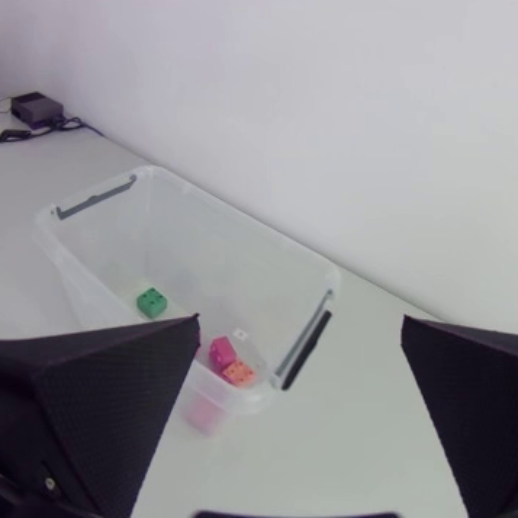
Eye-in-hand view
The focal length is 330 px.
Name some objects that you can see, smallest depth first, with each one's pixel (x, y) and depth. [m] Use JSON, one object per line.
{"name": "orange block", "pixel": [237, 373], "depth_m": 0.367}
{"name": "clear plastic bin", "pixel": [109, 243], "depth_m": 0.368}
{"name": "pink block", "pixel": [222, 354], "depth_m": 0.376}
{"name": "green block", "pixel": [151, 302], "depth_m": 0.406}

